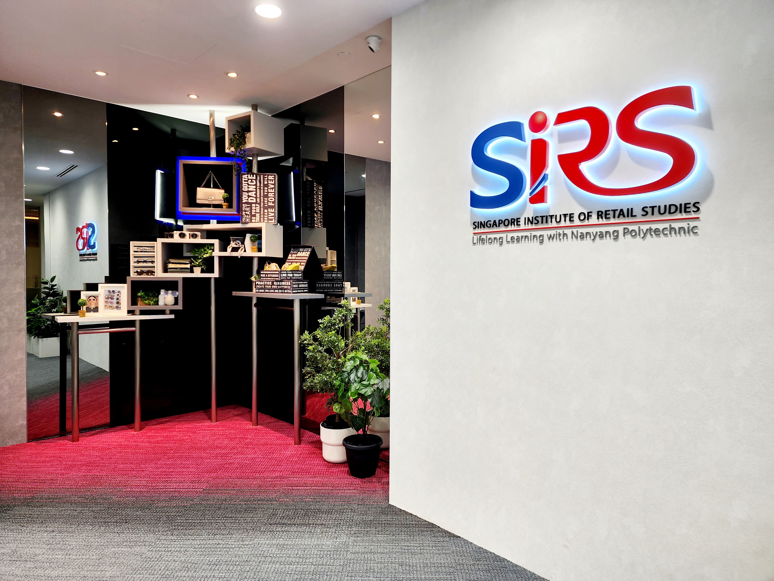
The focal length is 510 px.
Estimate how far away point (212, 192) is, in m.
4.646
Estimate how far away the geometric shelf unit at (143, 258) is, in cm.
441.7
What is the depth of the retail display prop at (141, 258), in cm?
441.7
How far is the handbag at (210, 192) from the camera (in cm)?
468.6
